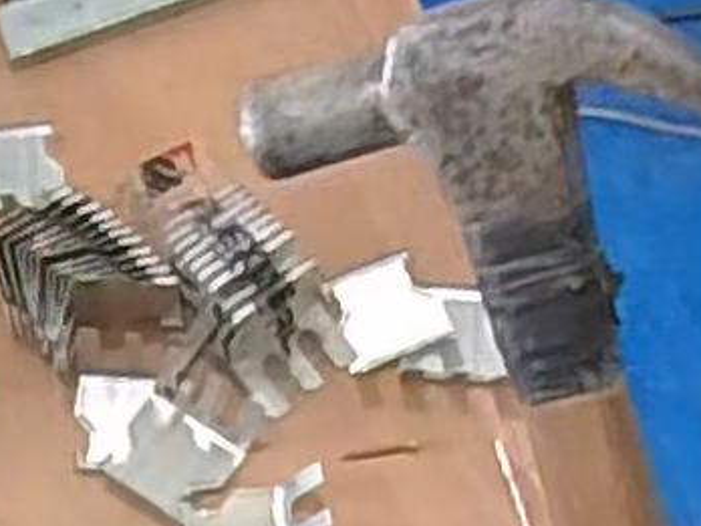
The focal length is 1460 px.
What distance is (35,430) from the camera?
0.676 meters

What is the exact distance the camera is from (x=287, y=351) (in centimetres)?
69.0

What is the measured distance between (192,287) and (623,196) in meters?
1.040

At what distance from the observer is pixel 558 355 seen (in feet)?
0.998

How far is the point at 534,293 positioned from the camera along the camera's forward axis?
0.302 metres

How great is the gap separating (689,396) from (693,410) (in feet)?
0.050

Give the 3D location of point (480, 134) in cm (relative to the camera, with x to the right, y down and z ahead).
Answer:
(2.5, -2.5, 29.4)

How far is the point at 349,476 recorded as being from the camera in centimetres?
67.1

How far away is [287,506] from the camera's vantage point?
0.660 meters

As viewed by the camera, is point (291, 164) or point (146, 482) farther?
point (146, 482)

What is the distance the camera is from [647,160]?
5.359 ft

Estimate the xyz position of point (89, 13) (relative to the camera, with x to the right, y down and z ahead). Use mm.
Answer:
(-139, -133, 768)

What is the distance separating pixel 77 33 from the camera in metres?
0.769

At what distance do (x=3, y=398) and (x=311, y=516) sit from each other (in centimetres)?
16.0

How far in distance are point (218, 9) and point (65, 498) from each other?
0.292m

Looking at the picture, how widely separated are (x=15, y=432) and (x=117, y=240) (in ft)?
0.341

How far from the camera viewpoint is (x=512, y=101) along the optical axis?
289 mm

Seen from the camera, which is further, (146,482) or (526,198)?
(146,482)

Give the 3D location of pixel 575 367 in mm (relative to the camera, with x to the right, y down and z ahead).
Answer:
(45, 21, 304)

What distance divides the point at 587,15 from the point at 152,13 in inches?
20.90
